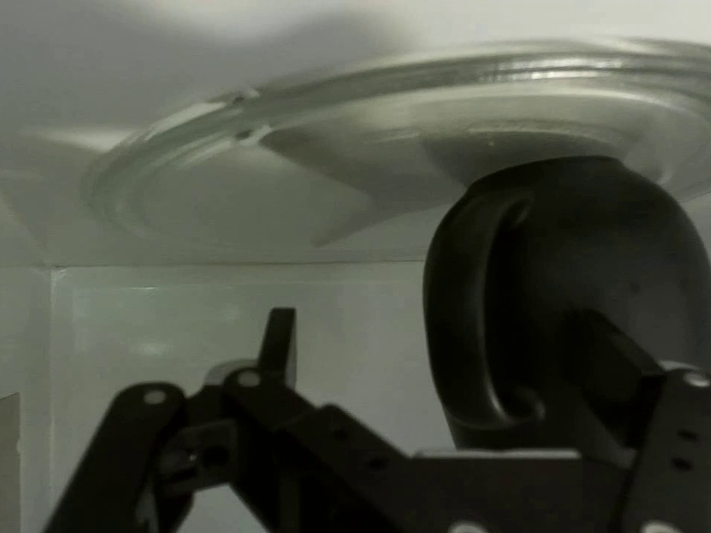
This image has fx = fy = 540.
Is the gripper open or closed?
It is open.

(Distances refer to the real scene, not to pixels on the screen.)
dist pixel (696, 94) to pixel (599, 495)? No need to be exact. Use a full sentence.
Measured in 3D, the distance from pixel (696, 94) to pixel (599, 495) is 0.12 m.

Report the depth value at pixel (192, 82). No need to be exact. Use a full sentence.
The range from the camera to pixel (192, 82) is 0.12 m.

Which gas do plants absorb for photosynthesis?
Plants absorb carbon dioxide for photosynthesis.

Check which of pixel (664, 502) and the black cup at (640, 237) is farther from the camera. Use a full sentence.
Of pixel (664, 502) and the black cup at (640, 237), the camera is farther from the black cup at (640, 237).

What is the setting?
It is a pale, box-like interior with a round glass plate, like the inside of a microwave.

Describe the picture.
A black robot gripper reaches near a dark mug that rests against a round glass plate inside a pale, enclosed space.

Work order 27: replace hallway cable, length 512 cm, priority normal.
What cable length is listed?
The listed cable length is 512 cm.

